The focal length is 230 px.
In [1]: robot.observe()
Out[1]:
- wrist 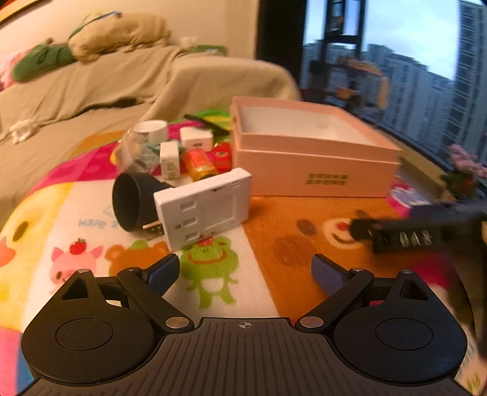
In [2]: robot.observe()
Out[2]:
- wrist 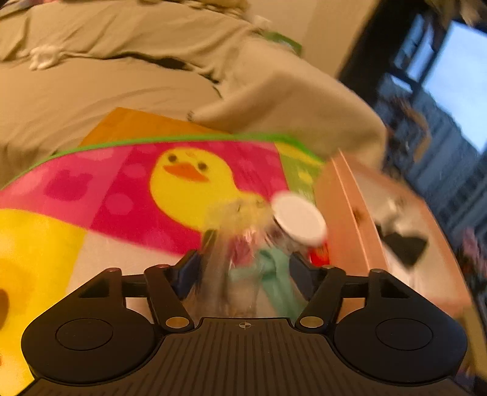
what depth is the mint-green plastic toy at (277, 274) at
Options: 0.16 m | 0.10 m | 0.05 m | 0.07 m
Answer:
0.16 m
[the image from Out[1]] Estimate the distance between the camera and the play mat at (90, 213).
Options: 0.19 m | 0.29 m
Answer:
0.19 m
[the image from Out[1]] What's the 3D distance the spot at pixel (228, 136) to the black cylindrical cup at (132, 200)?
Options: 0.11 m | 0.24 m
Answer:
0.24 m
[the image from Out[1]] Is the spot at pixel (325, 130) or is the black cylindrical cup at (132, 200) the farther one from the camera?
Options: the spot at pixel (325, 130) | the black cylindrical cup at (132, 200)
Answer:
the spot at pixel (325, 130)
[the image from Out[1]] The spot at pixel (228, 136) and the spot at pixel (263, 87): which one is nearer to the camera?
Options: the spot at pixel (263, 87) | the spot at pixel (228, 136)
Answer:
the spot at pixel (228, 136)
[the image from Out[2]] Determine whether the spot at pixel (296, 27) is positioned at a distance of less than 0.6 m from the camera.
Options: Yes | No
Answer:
No
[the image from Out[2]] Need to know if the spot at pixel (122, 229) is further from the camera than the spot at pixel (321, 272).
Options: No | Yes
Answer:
Yes
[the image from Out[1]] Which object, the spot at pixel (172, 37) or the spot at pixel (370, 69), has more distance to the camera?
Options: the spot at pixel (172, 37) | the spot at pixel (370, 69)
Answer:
the spot at pixel (370, 69)
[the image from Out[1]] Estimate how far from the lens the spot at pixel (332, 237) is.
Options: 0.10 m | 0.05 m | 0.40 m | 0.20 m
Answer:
0.20 m
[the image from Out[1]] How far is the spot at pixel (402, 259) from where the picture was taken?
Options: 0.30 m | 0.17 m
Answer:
0.17 m
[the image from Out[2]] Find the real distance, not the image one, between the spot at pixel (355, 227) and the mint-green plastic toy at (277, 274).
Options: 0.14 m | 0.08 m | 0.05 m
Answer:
0.08 m
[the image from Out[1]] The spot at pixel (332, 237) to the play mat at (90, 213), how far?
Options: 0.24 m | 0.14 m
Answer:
0.24 m
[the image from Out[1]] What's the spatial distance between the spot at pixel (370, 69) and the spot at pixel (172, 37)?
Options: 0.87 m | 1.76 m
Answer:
1.76 m
